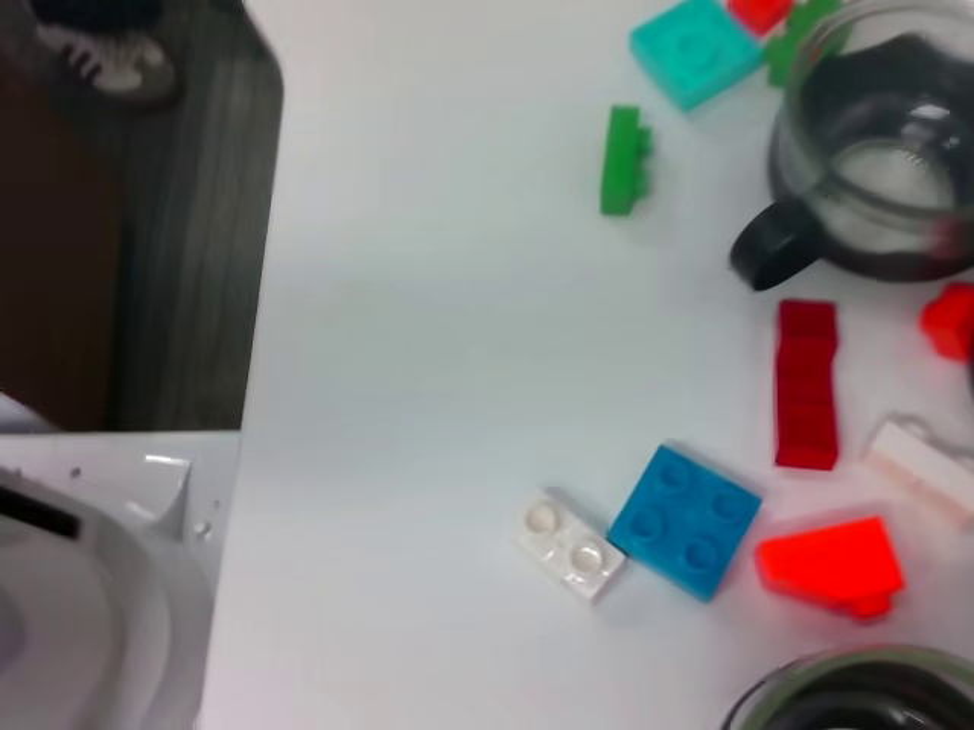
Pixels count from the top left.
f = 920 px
Q1. Can you tell how far the small red block seen at (x=843, y=566) is from the camera? Roughly is fine. Tell me briefly.
A1. The camera is 9 inches from the small red block seen at (x=843, y=566).

Q2. Let me know whether the small red block seen at (x=843, y=566) exceeds 0.3 inches in width. True or false?
A2. True

Q3. Please estimate how far the small red block seen at (x=843, y=566) lies from the teal block seen at (x=694, y=49). Roughly is fine. Tell me briefly.
A3. 7 inches or so.

Q4. Report the depth value at the teal block seen at (x=694, y=49). Roughly is fine. Tell me briefly.
A4. I'd estimate 12 inches.

